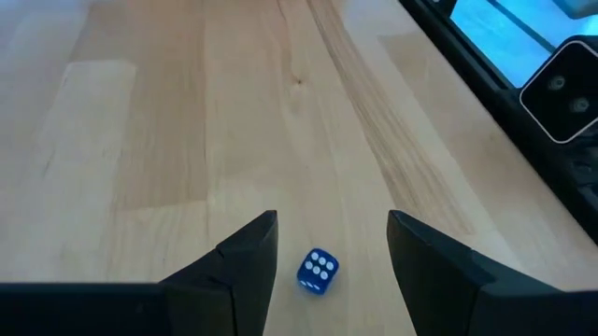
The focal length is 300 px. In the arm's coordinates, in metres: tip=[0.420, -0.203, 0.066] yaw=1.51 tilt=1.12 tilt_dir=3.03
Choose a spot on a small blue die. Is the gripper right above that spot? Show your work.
Small blue die: pixel (318, 272)
Where the gripper would land: (319, 257)
Offset right in the image ≈ -0.001 m
Offset up in the image ≈ -0.006 m
Image right, in the arm's axes = (cos(yaw), sin(yaw)) = (cos(1.51), sin(1.51)) = (0.061, 0.998)
Image up, in the arm's axes = (-sin(yaw), cos(yaw)) = (-0.998, 0.061)
Move = offset right × image right + offset up × image up = -0.001 × (0.061, 0.998) + (-0.006) × (-0.998, 0.061) = (0.006, -0.001) m
Target = tip + move = (0.420, -0.203) + (0.006, -0.001) = (0.426, -0.204) m
Distance to move = √(0.006² + (-0.001)²) = 0.006 m
Lined up (within 0.02 m)? 0.006 < 0.02, so yes
